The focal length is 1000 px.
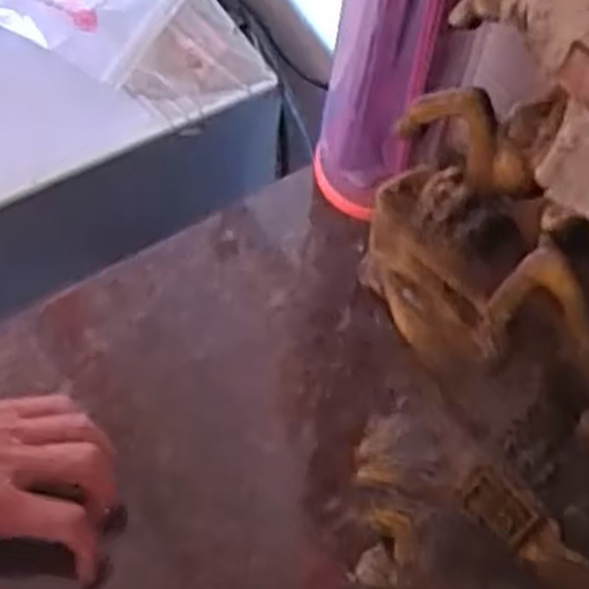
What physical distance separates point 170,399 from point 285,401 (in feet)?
0.217

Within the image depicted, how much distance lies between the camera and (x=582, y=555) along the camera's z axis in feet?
1.317

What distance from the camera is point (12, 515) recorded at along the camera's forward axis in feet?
1.599

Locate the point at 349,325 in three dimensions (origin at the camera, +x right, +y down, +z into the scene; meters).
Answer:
(0.033, 0.018, 0.606)

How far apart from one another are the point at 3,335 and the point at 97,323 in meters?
0.055

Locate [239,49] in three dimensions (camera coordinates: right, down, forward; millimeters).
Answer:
(-42, -185, 753)

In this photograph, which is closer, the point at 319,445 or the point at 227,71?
the point at 319,445

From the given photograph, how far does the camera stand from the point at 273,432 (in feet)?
1.864

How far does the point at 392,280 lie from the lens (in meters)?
0.444

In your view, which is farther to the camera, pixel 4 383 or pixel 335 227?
pixel 335 227

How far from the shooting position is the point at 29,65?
0.688 metres

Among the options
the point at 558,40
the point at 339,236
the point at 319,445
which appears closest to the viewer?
the point at 558,40

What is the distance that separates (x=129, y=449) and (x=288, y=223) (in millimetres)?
178

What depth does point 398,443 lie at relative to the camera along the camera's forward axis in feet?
1.661

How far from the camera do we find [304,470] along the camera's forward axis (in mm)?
553

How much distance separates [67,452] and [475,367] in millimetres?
214

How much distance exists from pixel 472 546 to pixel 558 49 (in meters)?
0.318

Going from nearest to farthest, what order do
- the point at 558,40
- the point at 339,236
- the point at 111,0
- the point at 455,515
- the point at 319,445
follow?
the point at 558,40 < the point at 455,515 < the point at 319,445 < the point at 339,236 < the point at 111,0

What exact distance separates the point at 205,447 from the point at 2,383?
12.4 centimetres

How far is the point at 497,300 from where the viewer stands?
1.041ft

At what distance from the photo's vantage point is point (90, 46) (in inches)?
28.17

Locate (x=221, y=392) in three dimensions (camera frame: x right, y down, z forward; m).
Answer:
(-0.042, 0.057, 0.578)

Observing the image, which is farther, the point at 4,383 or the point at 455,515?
the point at 4,383
